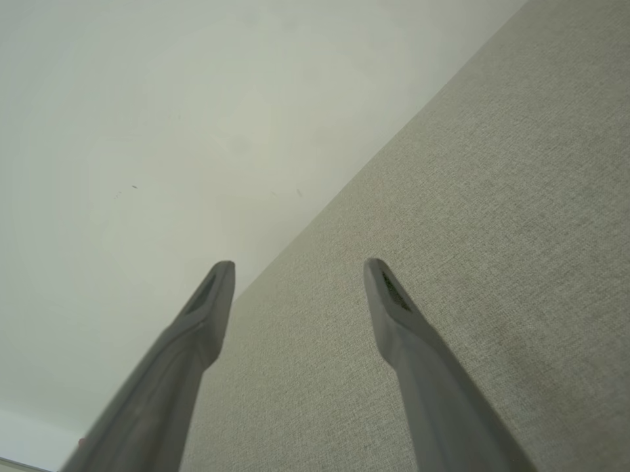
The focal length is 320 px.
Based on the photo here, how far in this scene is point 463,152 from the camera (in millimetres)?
276

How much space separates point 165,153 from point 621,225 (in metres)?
0.612

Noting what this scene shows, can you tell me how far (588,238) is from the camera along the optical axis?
0.161 metres

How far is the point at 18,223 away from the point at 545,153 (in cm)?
86.8

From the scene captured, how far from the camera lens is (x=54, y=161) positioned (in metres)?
0.578

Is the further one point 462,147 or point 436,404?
point 462,147

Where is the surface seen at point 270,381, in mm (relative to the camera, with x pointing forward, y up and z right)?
(300, -142, -44)

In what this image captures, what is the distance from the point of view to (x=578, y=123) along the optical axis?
0.670ft

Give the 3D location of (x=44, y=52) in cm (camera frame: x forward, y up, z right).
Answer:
(49.5, 28.8, -42.3)

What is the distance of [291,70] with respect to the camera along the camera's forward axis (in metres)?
0.524

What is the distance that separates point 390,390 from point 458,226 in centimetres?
12.3

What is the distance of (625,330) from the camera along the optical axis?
0.131 metres

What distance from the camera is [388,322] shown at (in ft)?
0.274

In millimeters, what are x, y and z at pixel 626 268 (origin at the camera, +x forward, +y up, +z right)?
(142, -15, 143)

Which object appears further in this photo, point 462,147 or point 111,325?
point 111,325

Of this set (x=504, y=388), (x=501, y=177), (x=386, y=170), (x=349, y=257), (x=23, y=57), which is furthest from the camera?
(x=23, y=57)

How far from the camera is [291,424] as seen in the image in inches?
9.65

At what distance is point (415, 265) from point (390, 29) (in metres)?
0.426

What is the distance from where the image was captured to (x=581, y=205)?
0.566ft

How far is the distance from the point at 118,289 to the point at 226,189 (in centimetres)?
36.9

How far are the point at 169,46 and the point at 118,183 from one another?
260mm

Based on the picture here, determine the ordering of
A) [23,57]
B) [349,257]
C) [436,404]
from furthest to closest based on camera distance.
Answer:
1. [23,57]
2. [349,257]
3. [436,404]

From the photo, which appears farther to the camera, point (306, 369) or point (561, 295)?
point (306, 369)
